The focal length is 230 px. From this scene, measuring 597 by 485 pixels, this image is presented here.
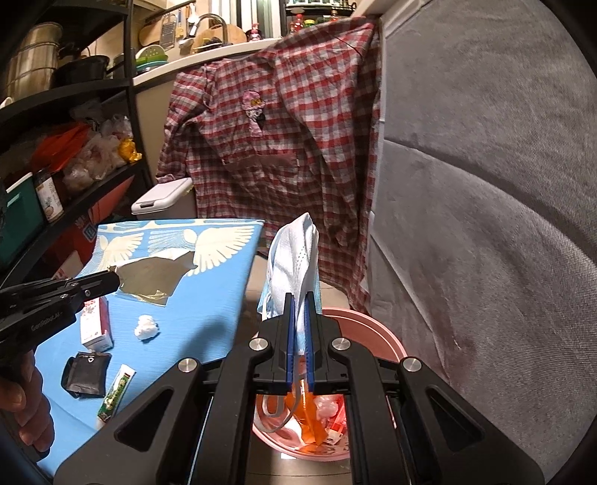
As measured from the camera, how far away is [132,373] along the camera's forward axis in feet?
0.716

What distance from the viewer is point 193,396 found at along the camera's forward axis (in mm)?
52

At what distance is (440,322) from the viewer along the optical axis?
214mm

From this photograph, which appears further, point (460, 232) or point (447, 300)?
point (447, 300)

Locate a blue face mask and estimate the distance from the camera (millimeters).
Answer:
(295, 257), 135 millimeters

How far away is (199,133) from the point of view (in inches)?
28.27

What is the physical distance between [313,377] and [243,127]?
75.8 cm

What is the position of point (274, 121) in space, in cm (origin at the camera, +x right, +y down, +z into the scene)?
(-7.0, -35.2, 58.4)

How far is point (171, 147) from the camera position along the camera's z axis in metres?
0.717

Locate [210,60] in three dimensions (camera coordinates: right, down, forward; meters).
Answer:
(-0.315, -0.659, 0.577)

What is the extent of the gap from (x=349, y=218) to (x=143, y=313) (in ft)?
1.589

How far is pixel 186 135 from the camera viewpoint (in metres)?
0.709

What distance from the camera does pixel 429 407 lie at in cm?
4.3

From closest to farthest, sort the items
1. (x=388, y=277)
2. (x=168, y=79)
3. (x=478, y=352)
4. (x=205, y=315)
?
1. (x=478, y=352)
2. (x=205, y=315)
3. (x=388, y=277)
4. (x=168, y=79)

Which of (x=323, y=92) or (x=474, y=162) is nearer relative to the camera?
(x=474, y=162)

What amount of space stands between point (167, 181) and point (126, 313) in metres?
0.660

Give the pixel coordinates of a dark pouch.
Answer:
(87, 373)

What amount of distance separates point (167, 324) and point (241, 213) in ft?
2.068

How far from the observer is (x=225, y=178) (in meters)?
0.832

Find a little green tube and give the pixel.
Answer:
(116, 394)
